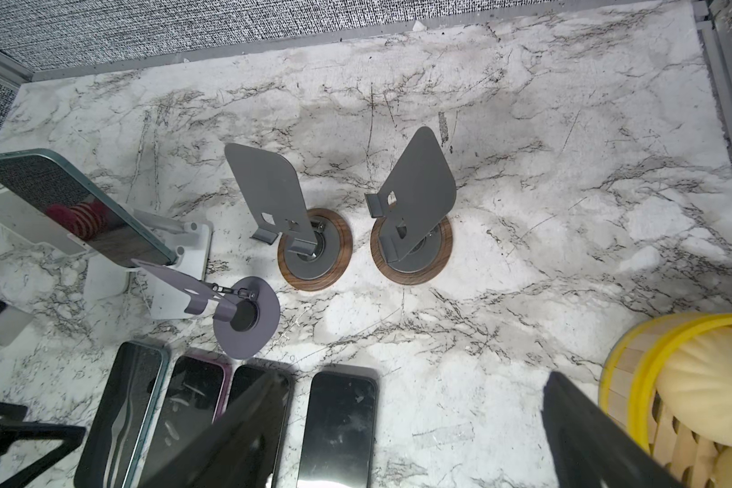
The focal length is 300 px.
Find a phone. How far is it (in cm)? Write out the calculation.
Position in the image: (343, 396)
Edge pixels: (303, 435), (373, 443)
Size in pixels = sqrt((373 - 303)**2 + (443 - 435)**2) = 70 px
Physical size ~ 7.3 cm
Depth = focal length * physical size / size in pixels = 300 * 7.3 / 70 = 31.3 cm
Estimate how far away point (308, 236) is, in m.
0.30
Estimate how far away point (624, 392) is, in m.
0.24
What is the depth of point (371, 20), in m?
0.47
